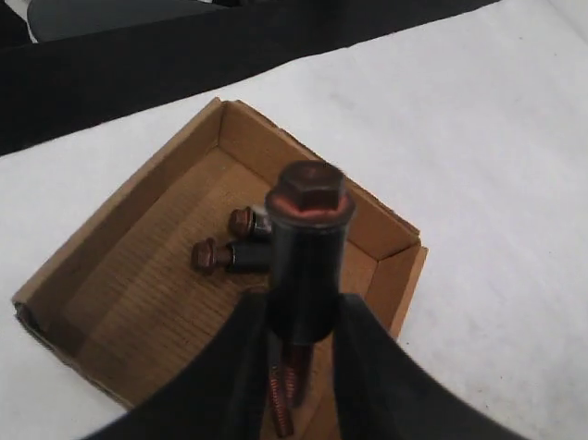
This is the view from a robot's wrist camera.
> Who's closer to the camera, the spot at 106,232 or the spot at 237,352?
The spot at 237,352
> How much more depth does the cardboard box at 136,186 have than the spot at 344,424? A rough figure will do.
120 mm
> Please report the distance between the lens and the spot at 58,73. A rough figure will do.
279 mm
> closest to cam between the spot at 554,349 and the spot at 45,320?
The spot at 45,320
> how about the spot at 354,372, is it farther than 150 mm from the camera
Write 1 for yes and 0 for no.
0
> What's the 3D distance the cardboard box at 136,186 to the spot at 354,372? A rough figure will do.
165 mm
